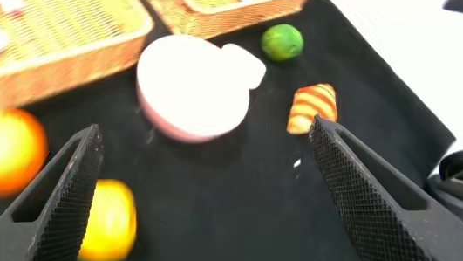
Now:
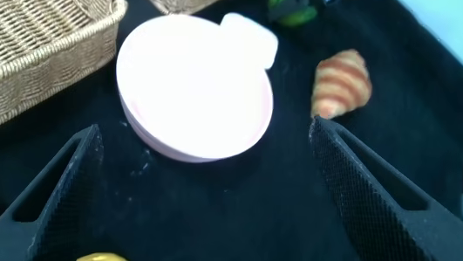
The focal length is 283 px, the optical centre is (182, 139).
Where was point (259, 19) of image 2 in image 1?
[253, 51]
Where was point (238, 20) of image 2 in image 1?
[235, 48]
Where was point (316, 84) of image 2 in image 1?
[293, 105]
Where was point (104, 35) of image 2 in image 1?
[132, 44]
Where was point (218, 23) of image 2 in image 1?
[219, 47]
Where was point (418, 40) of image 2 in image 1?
[391, 86]
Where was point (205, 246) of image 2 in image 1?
[187, 206]
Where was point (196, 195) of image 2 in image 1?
[185, 169]
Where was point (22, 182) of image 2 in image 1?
[60, 136]
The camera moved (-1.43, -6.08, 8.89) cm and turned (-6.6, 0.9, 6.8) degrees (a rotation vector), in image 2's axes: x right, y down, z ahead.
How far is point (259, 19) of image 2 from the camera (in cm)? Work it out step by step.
Same point in image 1: (253, 51)
Lens distortion: small
Corrected for the turn = (253, 51) rotated by (6.6, -0.9, -6.8) degrees = (238, 6)
Disparity in x = 238 − 259 = -21 px
Pixels from centre = 238 − 182 = 56 px
Depth = (focal length × move right − pixels from centre × move ahead) / disparity = (283 × (-1.43) − 56 × 8.89) / (-21) = (-404.69 − 497.84) / (-21) = -902.53 / (-21) = 43.0 cm
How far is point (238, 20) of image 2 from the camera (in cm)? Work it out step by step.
Same point in image 1: (235, 48)
Lens distortion: small
Corrected for the turn = (235, 48) rotated by (6.6, -0.9, -6.8) degrees = (219, 5)
Disparity in x = 219 − 238 = -19 px
Pixels from centre = 219 − 182 = 37 px
Depth = (focal length × move right − pixels from centre × move ahead) / disparity = (283 × (-1.43) − 37 × 8.89) / (-19) = (-404.69 − 328.93) / (-19) = -733.62 / (-19) = 38.6 cm
